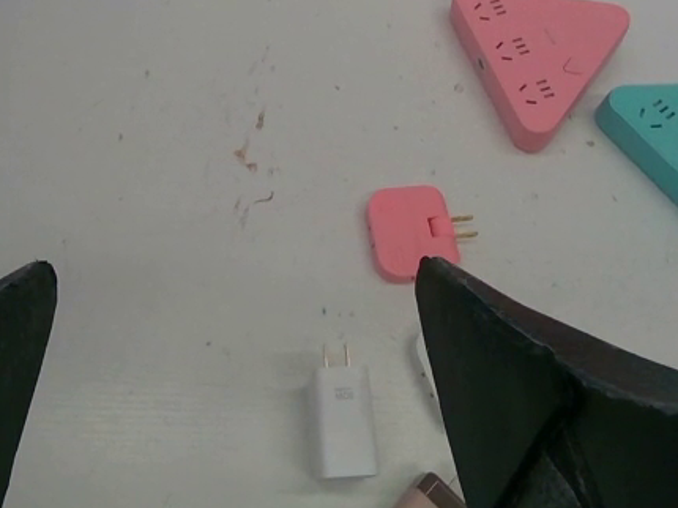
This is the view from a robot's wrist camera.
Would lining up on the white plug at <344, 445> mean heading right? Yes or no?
yes
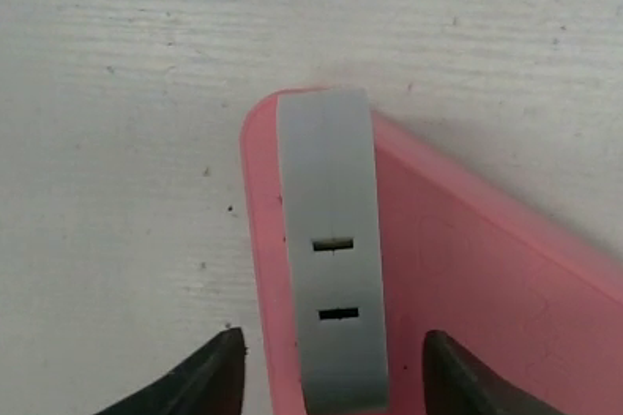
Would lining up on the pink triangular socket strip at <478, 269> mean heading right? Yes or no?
yes
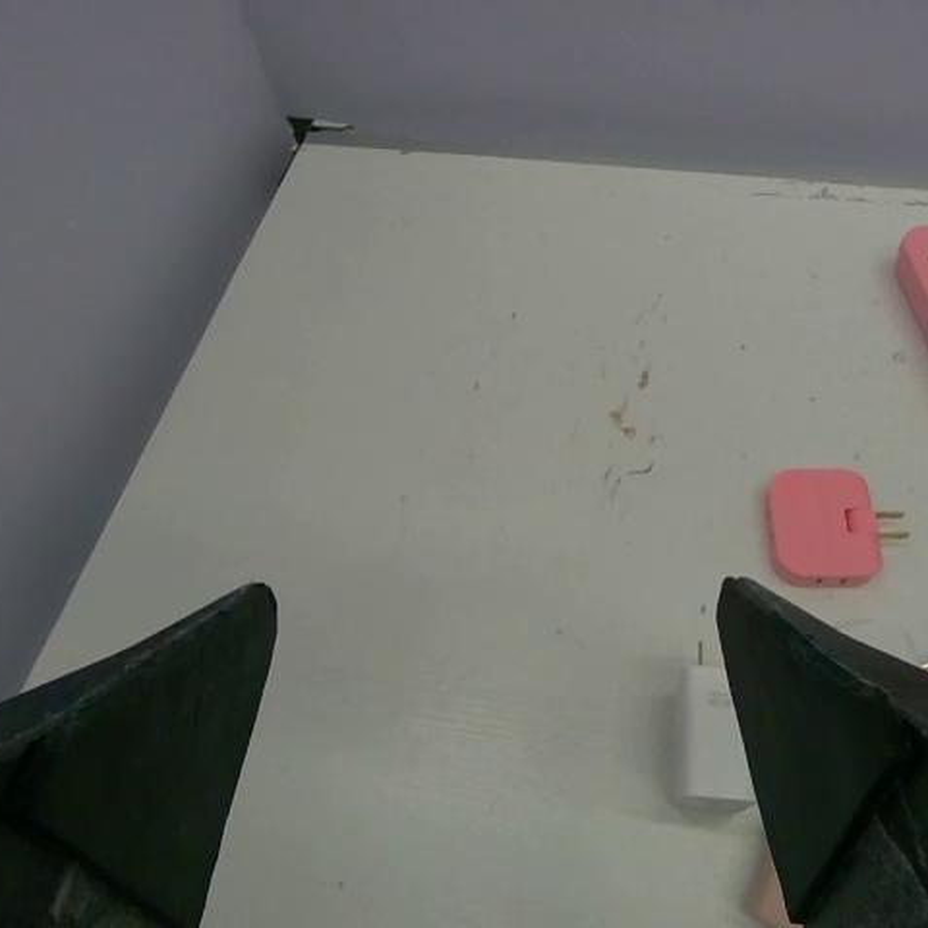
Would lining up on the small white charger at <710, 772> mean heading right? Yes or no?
yes
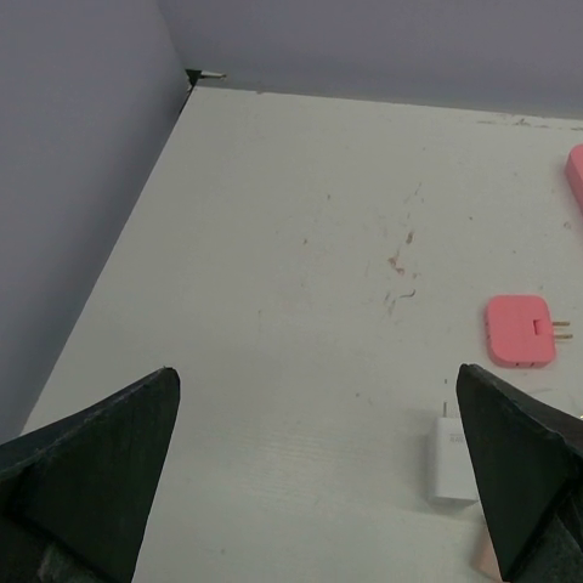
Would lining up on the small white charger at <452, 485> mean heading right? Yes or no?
yes
